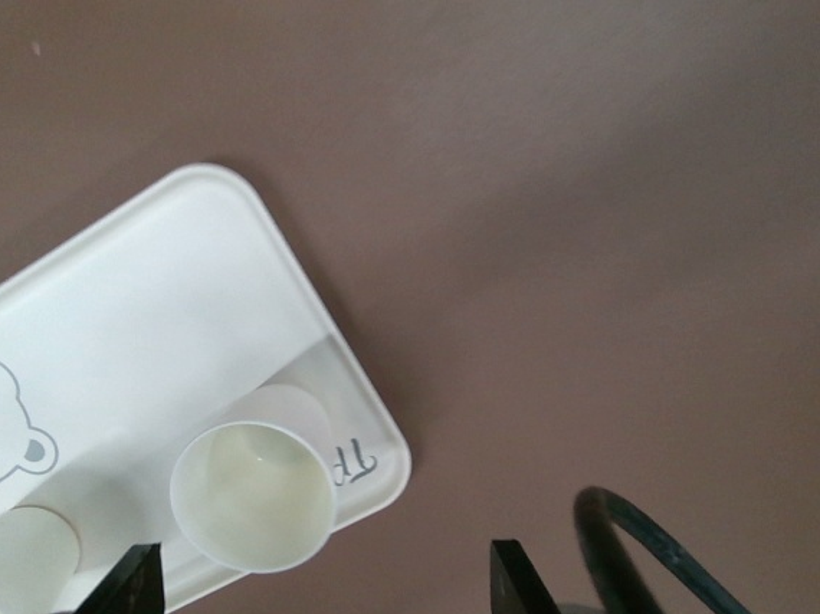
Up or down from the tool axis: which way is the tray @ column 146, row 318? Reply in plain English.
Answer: To aim directly at the tray @ column 146, row 318, the end effector must shift, in its own frame, up.
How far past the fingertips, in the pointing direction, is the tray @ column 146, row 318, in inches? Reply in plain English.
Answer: Along the gripper's pointing direction, the tray @ column 146, row 318 lies ahead of the fingertips by 6.3 in.
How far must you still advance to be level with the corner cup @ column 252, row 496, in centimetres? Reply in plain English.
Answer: The axial distance from the jaws to the corner cup @ column 252, row 496 is 15.4 cm.
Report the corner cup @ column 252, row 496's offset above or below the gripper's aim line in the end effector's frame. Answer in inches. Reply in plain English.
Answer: The up/down offset of the corner cup @ column 252, row 496 from the tool axis, in the end effector's frame, is 1.8 in down.
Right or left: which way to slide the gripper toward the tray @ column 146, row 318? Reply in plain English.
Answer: Relative to the end effector, the tray @ column 146, row 318 falls on the left.
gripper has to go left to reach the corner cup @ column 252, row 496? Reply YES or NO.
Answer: YES
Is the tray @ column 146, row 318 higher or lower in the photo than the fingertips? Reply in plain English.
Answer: The tray @ column 146, row 318 is higher in the photo.
